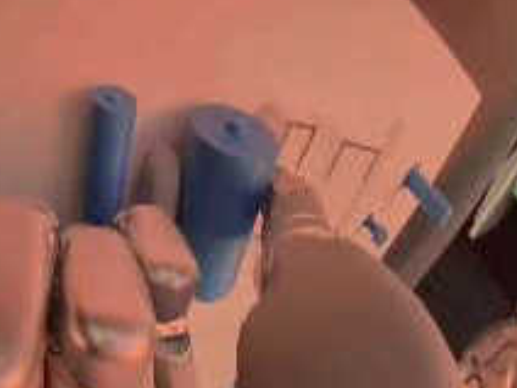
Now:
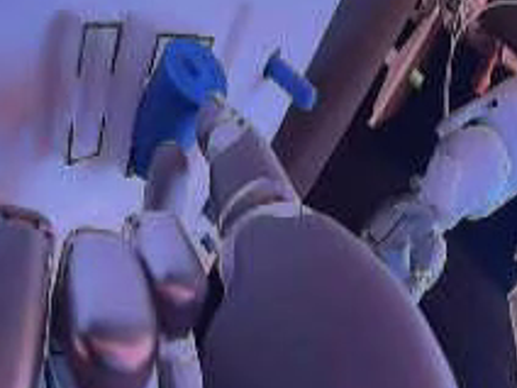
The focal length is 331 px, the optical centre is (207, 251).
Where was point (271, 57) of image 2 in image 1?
[412, 169]
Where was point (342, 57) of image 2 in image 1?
[462, 171]
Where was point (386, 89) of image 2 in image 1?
[490, 199]
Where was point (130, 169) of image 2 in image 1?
hidden
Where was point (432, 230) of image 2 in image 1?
out of view
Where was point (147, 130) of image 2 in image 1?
hidden
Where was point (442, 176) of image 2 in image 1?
out of view
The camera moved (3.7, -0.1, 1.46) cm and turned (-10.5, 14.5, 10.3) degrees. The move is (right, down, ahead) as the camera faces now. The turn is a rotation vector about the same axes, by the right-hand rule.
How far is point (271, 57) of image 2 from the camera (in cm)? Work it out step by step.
In image 1: (412, 169)
Lens distortion: too large to triangulate
Estimated depth ≈ 23.9 cm
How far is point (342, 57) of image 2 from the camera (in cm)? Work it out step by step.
In image 1: (462, 171)
Lens distortion: too large to triangulate
Estimated depth ≈ 39.2 cm
